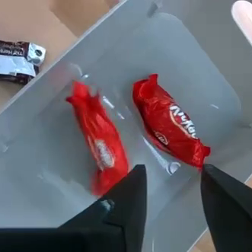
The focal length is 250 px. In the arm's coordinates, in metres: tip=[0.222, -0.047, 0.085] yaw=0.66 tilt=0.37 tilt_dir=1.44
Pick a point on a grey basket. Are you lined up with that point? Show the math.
Grey basket: at (241, 113)
Where the gripper would land: (137, 147)
Offset right in the image ~ 0.093 m
Offset up in the image ~ 0.027 m
Image right, in the arm's axes = (cos(yaw), sin(yaw)) = (cos(0.66), sin(0.66)) = (0.790, 0.613)
Image up, in the arm's axes = (-sin(yaw), cos(yaw)) = (-0.613, 0.790)
Move = offset right * image right + offset up * image up = 0.093 * (0.790, 0.613) + 0.027 * (-0.613, 0.790) = (0.057, 0.078) m
New position = tip + move = (0.222, -0.047) + (0.057, 0.078) = (0.279, 0.031) m
Length of the move = sqrt(0.057**2 + 0.078**2) = 0.097 m
Lined up (within 0.02 m)? 0.097 >= 0.02, so no
